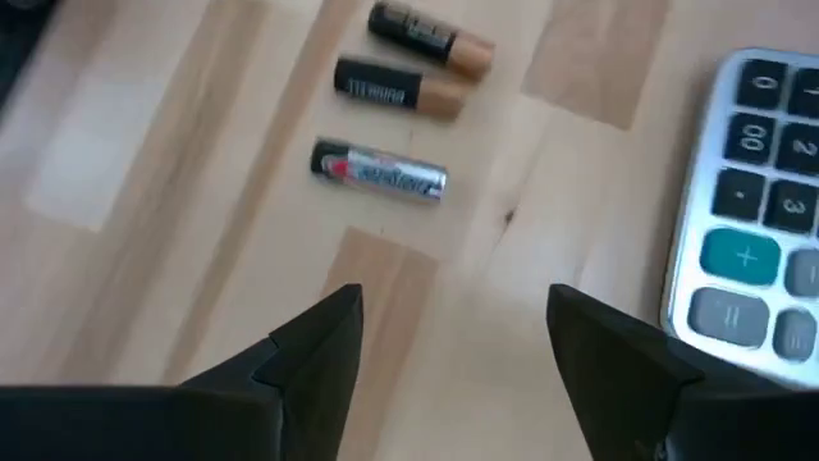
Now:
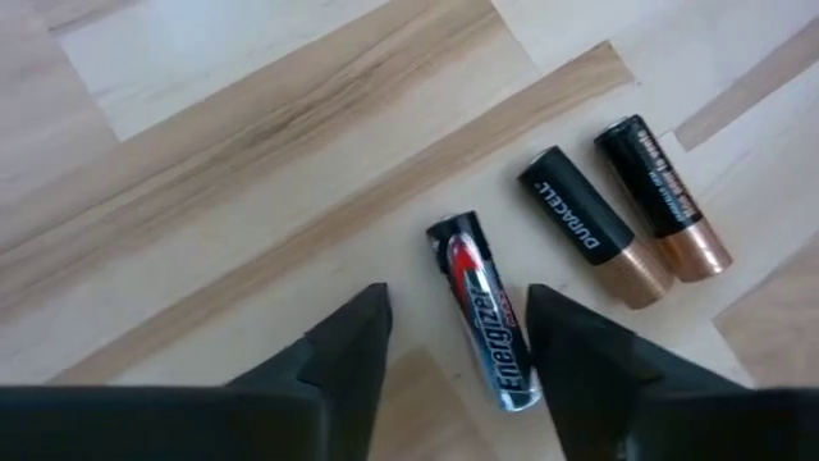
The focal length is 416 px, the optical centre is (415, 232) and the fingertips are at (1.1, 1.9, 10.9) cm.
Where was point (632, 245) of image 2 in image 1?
[423, 82]
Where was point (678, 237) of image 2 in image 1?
[453, 55]
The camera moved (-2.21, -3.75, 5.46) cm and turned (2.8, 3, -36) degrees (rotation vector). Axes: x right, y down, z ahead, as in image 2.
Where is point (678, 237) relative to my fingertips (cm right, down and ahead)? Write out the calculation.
Same point in image 1: (453, 55)
Lens distortion: small
Without the rotation = (453, 55) rotated by (-2.8, -3, 36) degrees = (520, 127)
Shift in x = 520 - 678 = -158 px
Pixels from centre = 520 - 415 = 105 px
Depth = (focal length * move right - pixels from centre * move ahead) / shift = (416 * (-2.21) - 105 * 5.46) / (-158) = (-919.36 - 573.3) / (-158) = -1492.66 / (-158) = 9.4 cm
Right of the camera = (x - centre x) * depth / focal length = (678 - 415) * 9.4 / 416 = 5.9 cm
Down from the camera = (y - centre y) * depth / focal length = (237 - 232) * 9.4 / 416 = 0.1 cm
From the fingertips = (right, down, depth) - fingertips = (5.9, 0.1, 9.4) - (1.1, 1.9, 10.9) = (4.8, -1.8, -1.5) cm
Is that point where the fingertips would close? no
